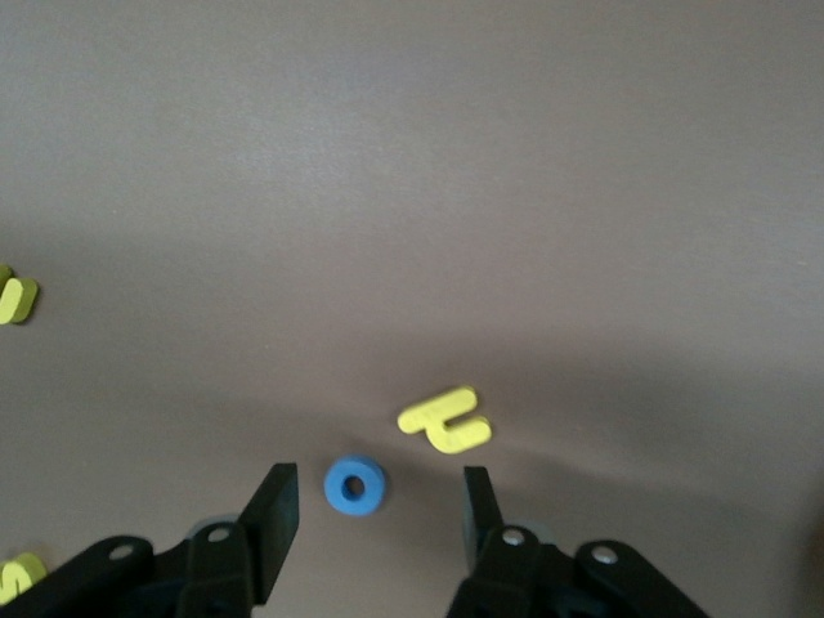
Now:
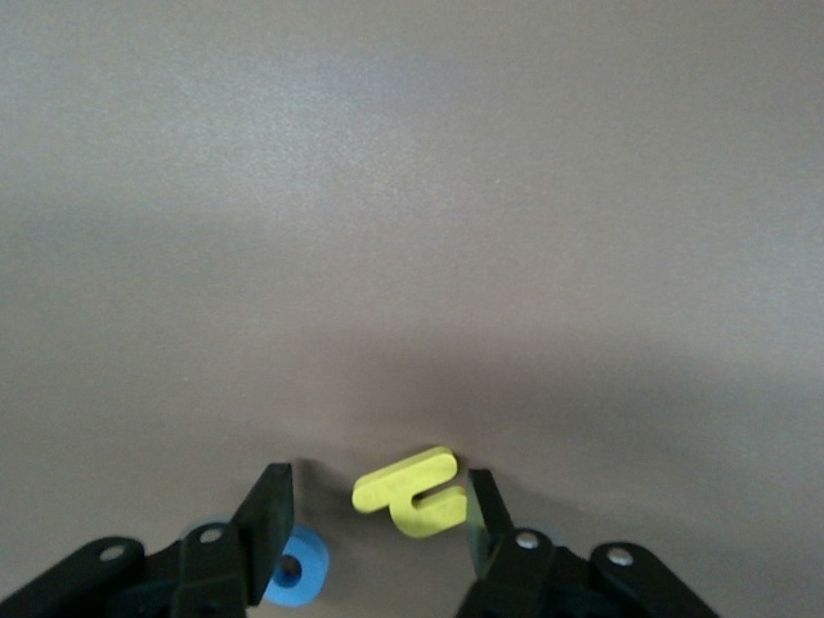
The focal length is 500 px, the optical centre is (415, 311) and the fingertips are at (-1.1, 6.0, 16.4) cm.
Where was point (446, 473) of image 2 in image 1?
[469, 405]
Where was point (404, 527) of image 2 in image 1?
[438, 445]
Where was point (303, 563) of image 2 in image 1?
[364, 480]
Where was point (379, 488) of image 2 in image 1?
[417, 416]
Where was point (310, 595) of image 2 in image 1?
[373, 505]
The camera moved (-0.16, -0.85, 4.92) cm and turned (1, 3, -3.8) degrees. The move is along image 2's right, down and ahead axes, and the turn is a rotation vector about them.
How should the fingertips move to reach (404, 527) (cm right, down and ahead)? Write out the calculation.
In image 1: (438, 445)
Lens distortion: small
With the camera's turn undone = (438, 445) rotated by (-1, -3, 3.8) degrees = (403, 455)
Disparity in y = 455 - 527 = -72 px
Pixels from centre = 455 - 311 = 144 px
Depth = (focal length * move down - pixels from centre * move ahead) / disparity = (500 * (-0.85) - 144 * 4.92) / (-72) = (-425 - 708.48) / (-72) = -1133.48 / (-72) = 15.7 cm
Right of the camera = (x - centre x) * depth / focal length = (404 - 415) * 15.7 / 500 = -0.3 cm
Down from the camera = (y - centre y) * depth / focal length = (527 - 311) * 15.7 / 500 = 6.8 cm
Offset = (right, down, depth) - fingertips = (-0.3, 6.8, 15.7) - (-1.1, 6.0, 16.4) = (0.8, 0.8, -0.7) cm
Between the fingers? yes
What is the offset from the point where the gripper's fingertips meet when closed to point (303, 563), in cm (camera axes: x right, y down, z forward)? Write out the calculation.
In image 1: (364, 480)
Lens distortion: small
With the camera's turn undone = (364, 480) rotated by (-1, -3, 3.8) degrees = (325, 486)
Disparity in y = 486 - 563 = -77 px
Pixels from centre = 486 - 311 = 175 px
Depth = (focal length * move down - pixels from centre * move ahead) / disparity = (500 * (-0.85) - 175 * 4.92) / (-77) = (-425 - 861) / (-77) = -1286 / (-77) = 16.7 cm
Right of the camera = (x - centre x) * depth / focal length = (303 - 415) * 16.7 / 500 = -3.7 cm
Down from the camera = (y - centre y) * depth / focal length = (563 - 311) * 16.7 / 500 = 8.4 cm
Offset = (right, down, depth) - fingertips = (-3.7, 8.4, 16.7) - (-1.1, 6.0, 16.4) = (-2.6, 2.4, 0.3) cm
Between the fingers? no
